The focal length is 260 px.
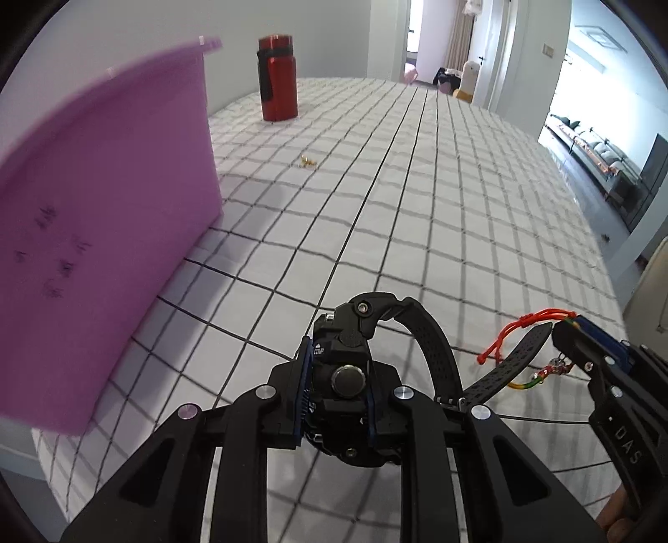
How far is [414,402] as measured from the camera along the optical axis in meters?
0.073

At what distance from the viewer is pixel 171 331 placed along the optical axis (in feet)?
0.590

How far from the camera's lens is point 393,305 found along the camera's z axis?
0.374 feet

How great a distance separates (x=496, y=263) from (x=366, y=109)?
44.7cm

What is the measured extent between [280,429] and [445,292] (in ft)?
0.611

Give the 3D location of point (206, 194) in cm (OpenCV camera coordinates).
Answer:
(-12.4, -8.3, 21.8)

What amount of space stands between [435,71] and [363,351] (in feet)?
18.102

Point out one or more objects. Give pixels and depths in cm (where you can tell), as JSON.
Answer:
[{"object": "black watch", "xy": [340, 376], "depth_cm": 8.6}, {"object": "red bottle", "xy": [278, 79], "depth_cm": 35.7}, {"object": "checked tablecloth", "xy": [418, 201], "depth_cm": 28.1}, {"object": "purple bin", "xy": [105, 201]}]

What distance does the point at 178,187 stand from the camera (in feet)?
0.572

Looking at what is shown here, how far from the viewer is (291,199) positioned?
27.5 centimetres

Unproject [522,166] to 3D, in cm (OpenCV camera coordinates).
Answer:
(39.5, -23.8, 39.1)

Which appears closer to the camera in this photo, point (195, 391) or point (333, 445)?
point (333, 445)

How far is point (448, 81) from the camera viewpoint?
2867 millimetres

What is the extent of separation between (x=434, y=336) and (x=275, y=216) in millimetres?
203

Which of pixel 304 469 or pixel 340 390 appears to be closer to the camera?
pixel 340 390

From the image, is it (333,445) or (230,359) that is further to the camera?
(230,359)

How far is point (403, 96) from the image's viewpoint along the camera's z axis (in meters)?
0.592

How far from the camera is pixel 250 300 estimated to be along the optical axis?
7.88 inches
